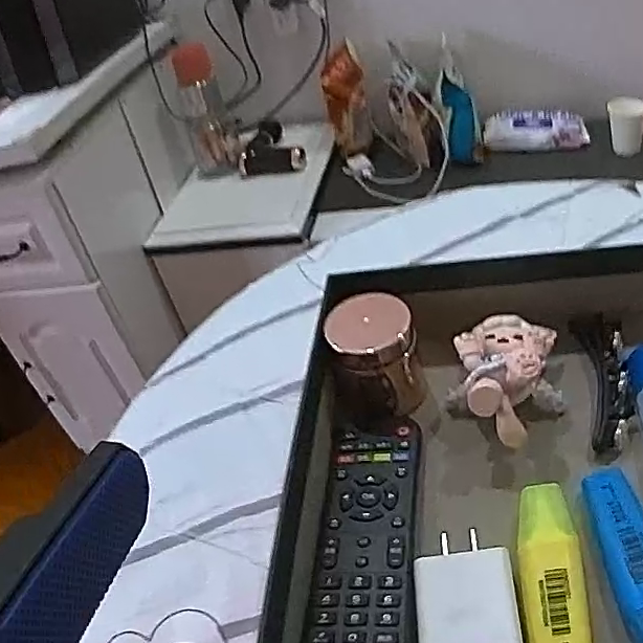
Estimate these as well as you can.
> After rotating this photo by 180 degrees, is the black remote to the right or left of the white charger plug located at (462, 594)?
right
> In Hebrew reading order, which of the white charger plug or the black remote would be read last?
the black remote
